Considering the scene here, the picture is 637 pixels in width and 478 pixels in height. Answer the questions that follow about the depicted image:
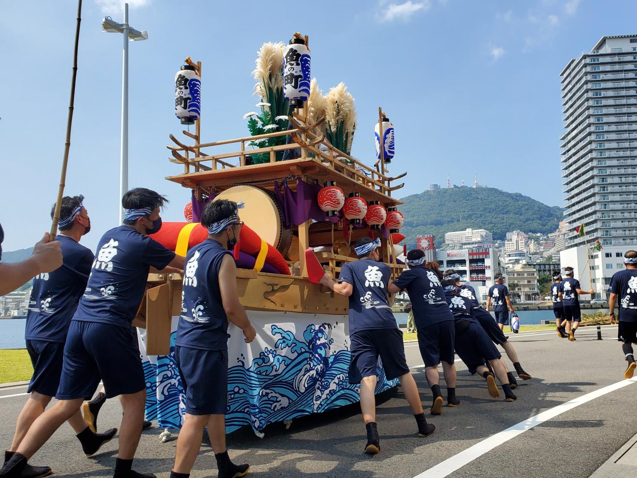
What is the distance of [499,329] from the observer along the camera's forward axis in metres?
7.31

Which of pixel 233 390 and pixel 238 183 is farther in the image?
pixel 238 183

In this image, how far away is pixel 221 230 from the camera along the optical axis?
3566 mm

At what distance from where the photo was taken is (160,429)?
5.29 metres

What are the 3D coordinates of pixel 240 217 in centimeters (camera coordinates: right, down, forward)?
(-105, -29, 677)

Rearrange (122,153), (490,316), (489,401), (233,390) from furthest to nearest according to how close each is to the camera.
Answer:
(122,153) → (490,316) → (489,401) → (233,390)

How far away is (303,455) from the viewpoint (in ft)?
13.6

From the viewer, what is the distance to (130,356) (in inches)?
135

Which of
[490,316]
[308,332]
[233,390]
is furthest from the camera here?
[490,316]

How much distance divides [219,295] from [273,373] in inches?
60.7

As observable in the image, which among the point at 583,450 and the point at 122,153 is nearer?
the point at 583,450

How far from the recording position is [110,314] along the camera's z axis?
3400 millimetres

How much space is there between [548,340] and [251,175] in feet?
36.8

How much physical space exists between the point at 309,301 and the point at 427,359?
5.32 feet

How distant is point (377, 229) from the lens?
8.52 meters

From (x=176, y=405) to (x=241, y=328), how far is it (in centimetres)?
160

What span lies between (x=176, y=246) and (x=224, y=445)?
85.7 inches

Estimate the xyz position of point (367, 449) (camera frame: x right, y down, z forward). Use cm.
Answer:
(40, 170, 406)

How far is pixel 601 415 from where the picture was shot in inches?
203

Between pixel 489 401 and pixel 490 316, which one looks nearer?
pixel 489 401

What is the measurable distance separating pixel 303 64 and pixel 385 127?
10.7ft

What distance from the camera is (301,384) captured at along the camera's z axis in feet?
16.3

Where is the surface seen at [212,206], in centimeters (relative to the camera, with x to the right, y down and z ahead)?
(-77, -24, 363)
